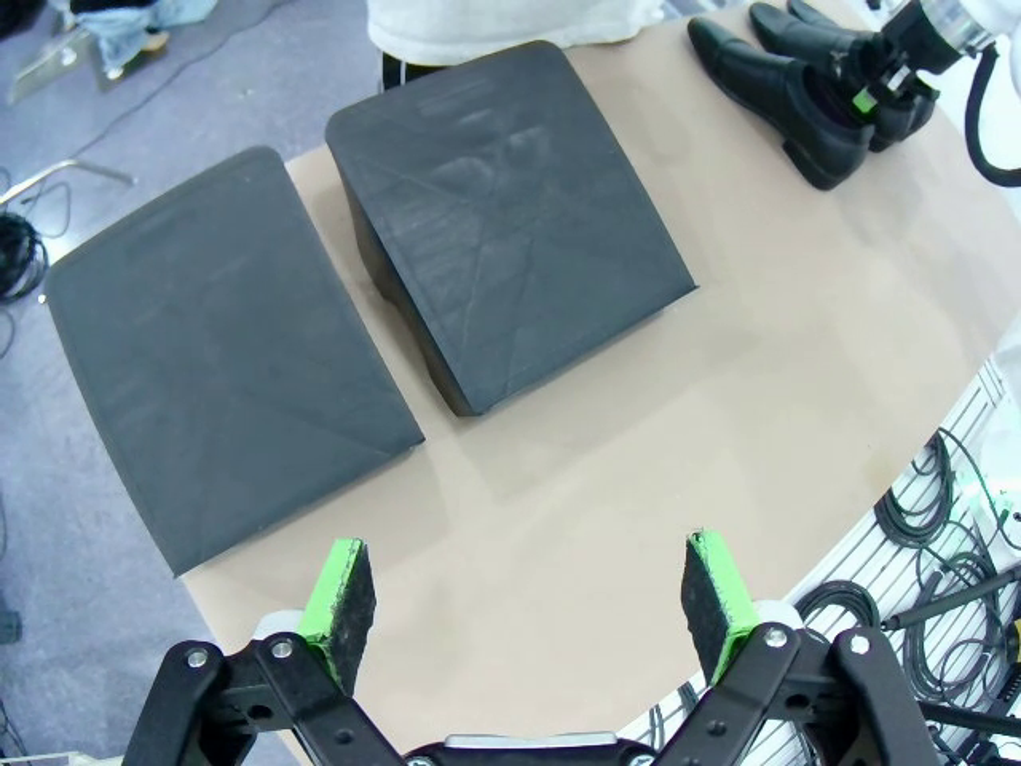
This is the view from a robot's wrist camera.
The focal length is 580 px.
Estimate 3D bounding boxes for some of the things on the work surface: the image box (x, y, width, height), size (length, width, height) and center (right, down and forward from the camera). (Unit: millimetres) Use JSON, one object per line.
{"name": "black box", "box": [46, 148, 377, 426], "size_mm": [246, 211, 117], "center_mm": [-213, -13, 392]}
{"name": "black box", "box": [327, 43, 369, 372], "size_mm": [241, 219, 118], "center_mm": [-4, -126, 447]}

